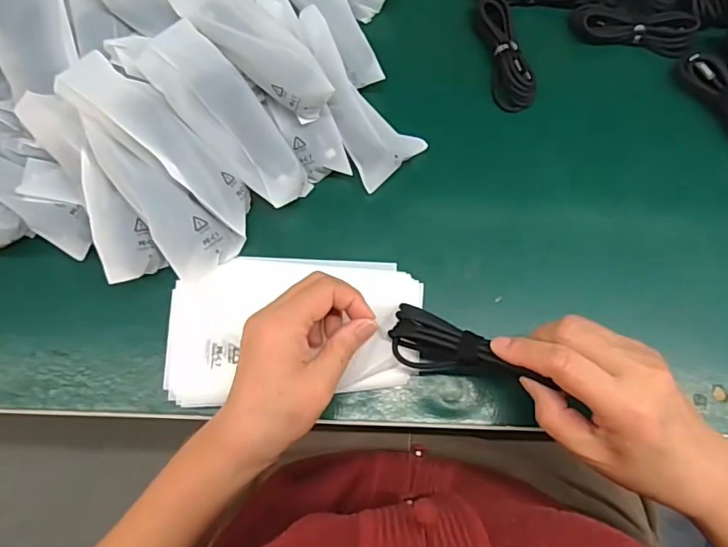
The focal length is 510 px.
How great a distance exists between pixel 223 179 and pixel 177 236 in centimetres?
5.4

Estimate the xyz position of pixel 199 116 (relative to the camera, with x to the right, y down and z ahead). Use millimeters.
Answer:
(-125, -120, 386)

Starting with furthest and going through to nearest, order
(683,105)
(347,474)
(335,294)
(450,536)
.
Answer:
(683,105) > (347,474) > (335,294) > (450,536)

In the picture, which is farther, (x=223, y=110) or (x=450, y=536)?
(x=223, y=110)

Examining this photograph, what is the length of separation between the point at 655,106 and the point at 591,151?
70 millimetres

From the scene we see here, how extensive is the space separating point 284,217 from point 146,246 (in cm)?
10.4

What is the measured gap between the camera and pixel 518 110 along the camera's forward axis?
1.421 ft

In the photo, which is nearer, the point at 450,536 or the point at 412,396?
the point at 450,536

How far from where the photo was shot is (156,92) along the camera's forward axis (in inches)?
14.95

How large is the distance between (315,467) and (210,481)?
108 mm

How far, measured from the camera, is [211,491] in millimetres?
302

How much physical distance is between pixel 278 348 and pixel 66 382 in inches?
7.32

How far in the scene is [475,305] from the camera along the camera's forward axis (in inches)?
15.33

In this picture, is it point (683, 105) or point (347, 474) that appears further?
point (683, 105)

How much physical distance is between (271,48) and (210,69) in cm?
4.9

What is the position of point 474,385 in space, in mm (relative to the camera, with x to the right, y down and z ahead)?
(81, 81, 374)

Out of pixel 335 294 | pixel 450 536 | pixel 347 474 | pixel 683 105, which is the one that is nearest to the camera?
pixel 450 536

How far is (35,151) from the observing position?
39.3 cm

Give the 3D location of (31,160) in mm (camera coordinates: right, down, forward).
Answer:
(-258, -89, 403)

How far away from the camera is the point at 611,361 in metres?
0.28

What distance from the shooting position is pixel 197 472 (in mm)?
300

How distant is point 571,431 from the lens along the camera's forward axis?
0.962ft

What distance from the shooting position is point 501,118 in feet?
1.42
